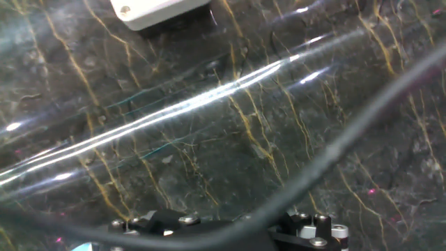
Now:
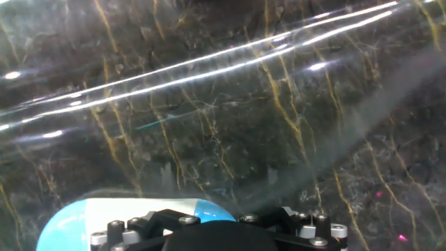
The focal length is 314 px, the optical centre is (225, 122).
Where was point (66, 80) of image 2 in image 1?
[54, 137]
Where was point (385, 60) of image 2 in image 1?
[343, 85]
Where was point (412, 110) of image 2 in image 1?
[372, 126]
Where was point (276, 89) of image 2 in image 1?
[247, 123]
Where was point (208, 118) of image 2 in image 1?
[188, 156]
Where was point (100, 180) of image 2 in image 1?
[98, 223]
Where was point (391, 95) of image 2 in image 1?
[351, 116]
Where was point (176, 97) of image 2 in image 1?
[158, 141]
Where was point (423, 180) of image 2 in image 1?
[386, 185]
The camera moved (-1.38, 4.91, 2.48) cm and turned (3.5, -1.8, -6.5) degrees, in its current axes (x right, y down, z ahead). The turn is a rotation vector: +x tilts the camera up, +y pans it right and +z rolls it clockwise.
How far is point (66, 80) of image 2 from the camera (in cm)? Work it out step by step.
Match in image 1: (54, 137)
Lens distortion: small
Corrected for the turn = (54, 137) rotated by (-3.5, 1.8, 6.5) degrees = (64, 137)
Shift in y = 137 - 80 = 57 px
Pixels from centre = 137 - 122 = 15 px
Depth = (focal length × move down - pixels from centre × move ahead) / shift = (314 × 4.91 - 15 × 2.48) / 57 = (1541.74 - 37.2) / 57 = 1504.54 / 57 = 26.4 cm
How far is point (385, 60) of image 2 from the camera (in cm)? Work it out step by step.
Match in image 1: (343, 85)
Lens distortion: small
Corrected for the turn = (343, 85) rotated by (-3.5, 1.8, 6.5) degrees = (356, 118)
Shift in y = 118 - 60 = 58 px
Pixels from centre = 118 - 122 = -4 px
Depth = (focal length × move down - pixels from centre × move ahead) / shift = (314 × 4.91 - (-4) × 2.48) / 58 = (1541.74 - (-9.92)) / 58 = 1551.66 / 58 = 26.8 cm
